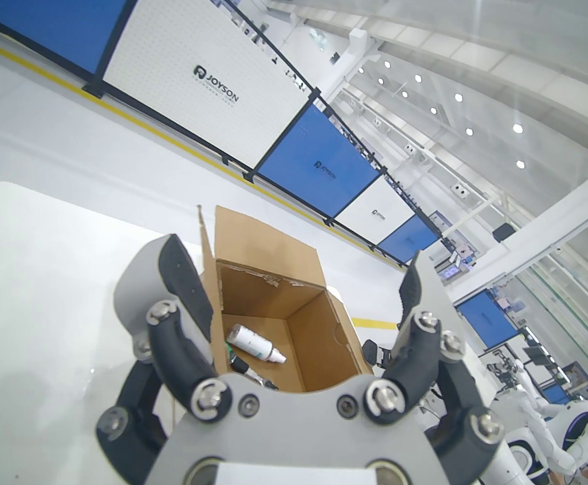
[INFO] the surface at (x=277, y=200) range from camera: 2.99 meters
[INFO] the surface at (x=383, y=13) → the surface at (x=153, y=5) length: 6.14 meters
[INFO] the surface at (x=283, y=165) observed depth: 2.79 meters
[INFO] Euclidean distance the surface at (x=314, y=41) to the surface at (x=277, y=200): 6.31 meters
[INFO] viewer distance to the surface at (x=314, y=41): 6.44 meters
[INFO] the surface at (x=383, y=13) rearward offset from the surface at (x=114, y=397): 4.88 meters
[INFO] the surface at (x=273, y=11) z-depth: 6.46 meters
